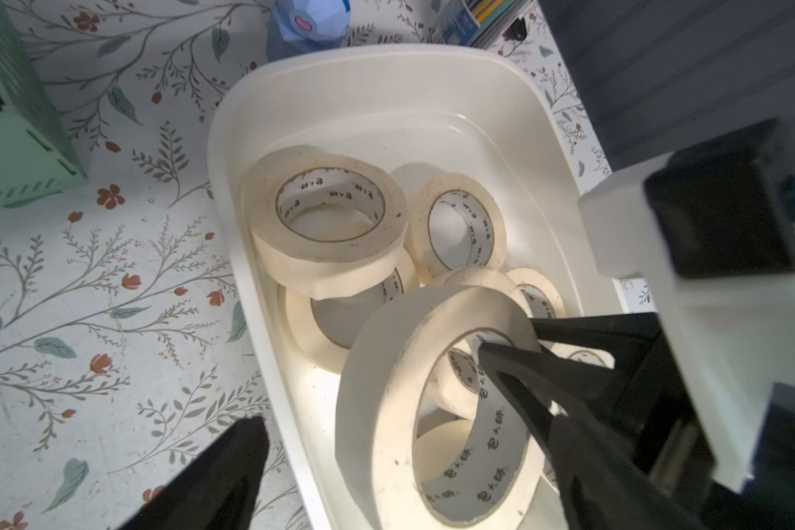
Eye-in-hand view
Q: How do I reposition the tool tip sideways and up or down so it's aimed at the storage box at (393, 98)?
1. left: 0.4 in, down: 2.2 in 2. left: 0.4 in, up: 2.2 in
A: 2
Q: Tell me the along-axis distance from the gripper's tips to the storage box at (393, 98).
1. 5.5 in 2. 11.7 in 3. 24.9 in
A: 2
